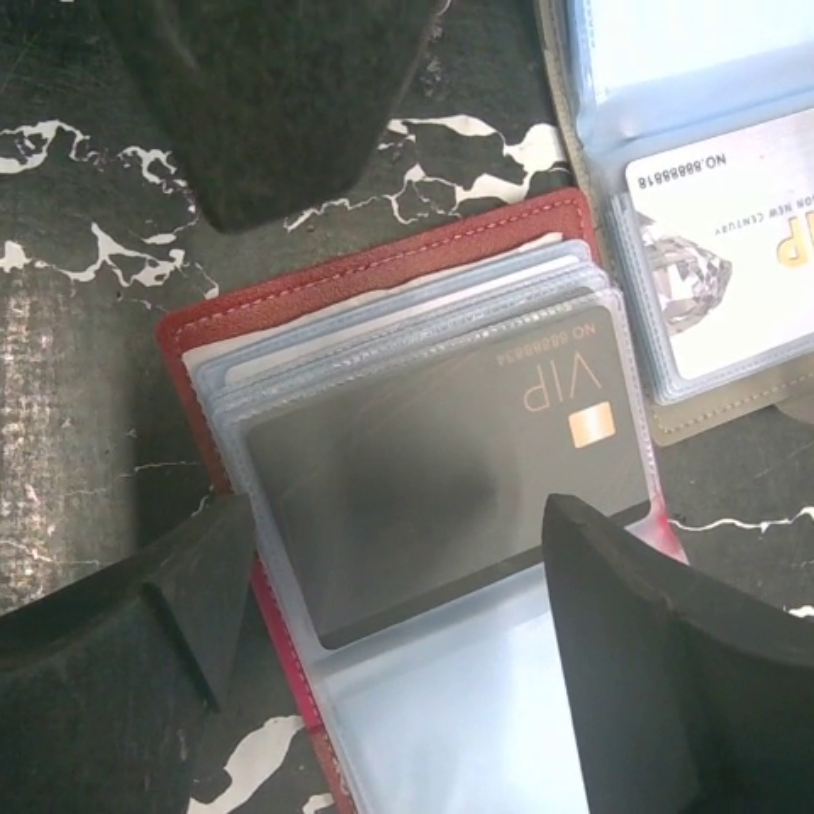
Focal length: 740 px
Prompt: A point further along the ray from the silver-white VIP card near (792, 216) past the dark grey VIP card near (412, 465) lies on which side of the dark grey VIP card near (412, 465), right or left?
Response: left

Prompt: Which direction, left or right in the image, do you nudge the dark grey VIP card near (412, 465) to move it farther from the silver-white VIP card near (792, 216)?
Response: left

